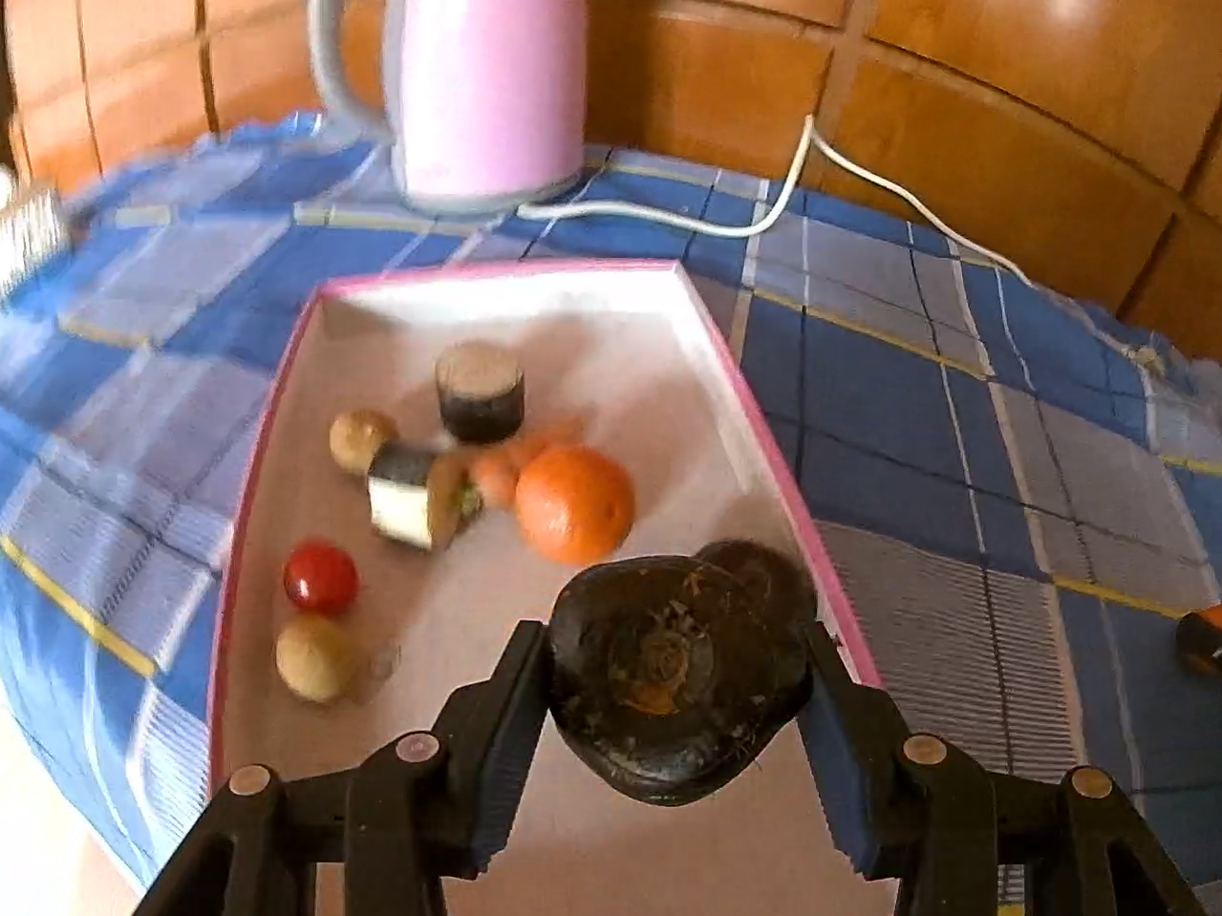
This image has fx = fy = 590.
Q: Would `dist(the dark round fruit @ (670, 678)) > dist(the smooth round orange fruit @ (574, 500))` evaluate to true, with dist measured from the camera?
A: No
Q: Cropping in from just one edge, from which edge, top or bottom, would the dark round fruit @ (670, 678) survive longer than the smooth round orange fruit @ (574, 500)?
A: Top
